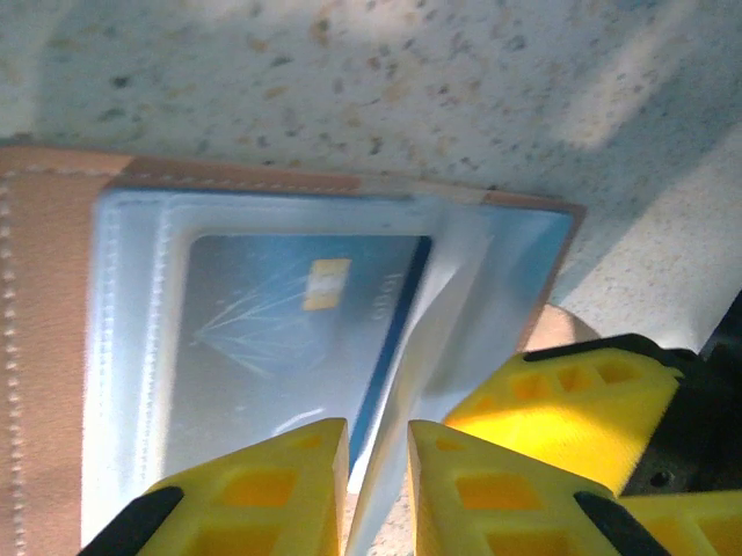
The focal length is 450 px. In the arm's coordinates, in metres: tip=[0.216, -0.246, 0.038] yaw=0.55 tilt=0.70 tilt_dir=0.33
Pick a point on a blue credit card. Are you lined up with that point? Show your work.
Blue credit card: at (290, 336)
Spot straight below the gripper: (311, 373)
Offset right in the image ≈ -0.004 m
Offset up in the image ≈ 0.014 m
Image right, in the arm's axes = (cos(yaw), sin(yaw)) = (cos(0.55), sin(0.55)) = (0.853, 0.523)
Image up, in the arm's axes = (-sin(yaw), cos(yaw)) = (-0.523, 0.853)
Move = offset right × image right + offset up × image up = -0.004 × (0.853, 0.523) + 0.014 × (-0.523, 0.853) = (-0.011, 0.010) m
Target = tip + move = (0.216, -0.246) + (-0.011, 0.010) = (0.205, -0.236) m
Length of the move = √((-0.011)² + 0.010²) = 0.015 m
Lined up (within 0.02 m)? 0.015 < 0.02, so yes
